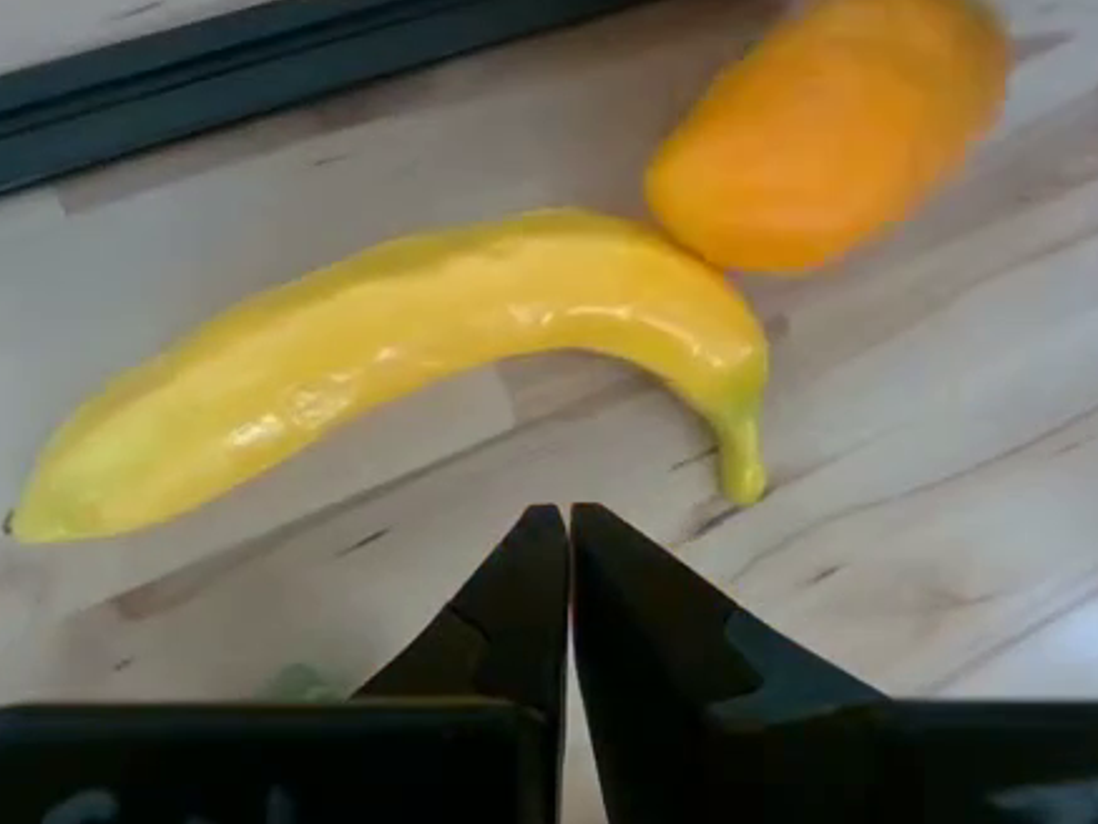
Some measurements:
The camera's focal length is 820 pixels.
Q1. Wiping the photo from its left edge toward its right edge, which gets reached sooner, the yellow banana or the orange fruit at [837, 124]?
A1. the yellow banana

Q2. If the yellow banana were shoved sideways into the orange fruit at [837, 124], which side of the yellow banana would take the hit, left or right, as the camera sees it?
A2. right

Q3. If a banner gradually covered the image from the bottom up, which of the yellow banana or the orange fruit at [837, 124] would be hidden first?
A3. the yellow banana

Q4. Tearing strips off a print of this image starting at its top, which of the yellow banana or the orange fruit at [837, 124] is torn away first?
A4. the orange fruit

